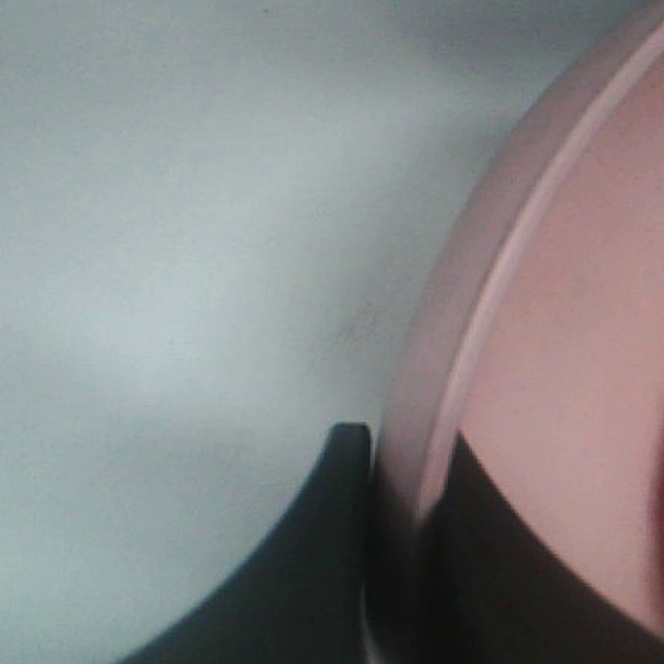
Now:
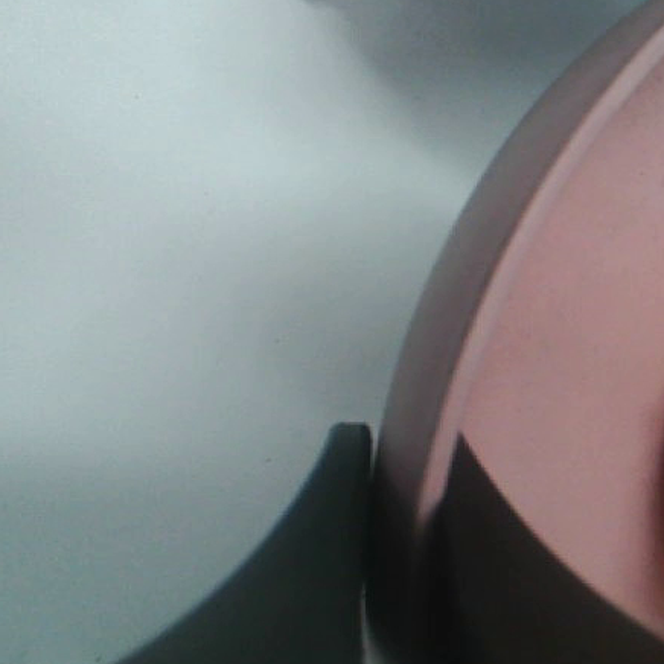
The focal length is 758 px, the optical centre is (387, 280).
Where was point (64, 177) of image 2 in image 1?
out of view
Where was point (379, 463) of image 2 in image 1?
on the gripper
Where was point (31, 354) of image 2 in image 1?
out of view
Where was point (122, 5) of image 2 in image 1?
out of view
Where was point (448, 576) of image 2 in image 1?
on the gripper
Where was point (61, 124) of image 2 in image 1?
out of view
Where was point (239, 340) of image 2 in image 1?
out of view
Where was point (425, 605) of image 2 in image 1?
on the gripper
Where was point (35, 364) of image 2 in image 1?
out of view
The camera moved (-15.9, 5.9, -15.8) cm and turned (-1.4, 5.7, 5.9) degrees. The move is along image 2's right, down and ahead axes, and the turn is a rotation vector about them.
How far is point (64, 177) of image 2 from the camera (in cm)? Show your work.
In image 1: out of view, so can't triangulate
Depth ≈ 23.6 cm
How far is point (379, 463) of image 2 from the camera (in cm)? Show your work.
In image 1: it moves with the camera, so can't triangulate
Depth ≈ 10.0 cm
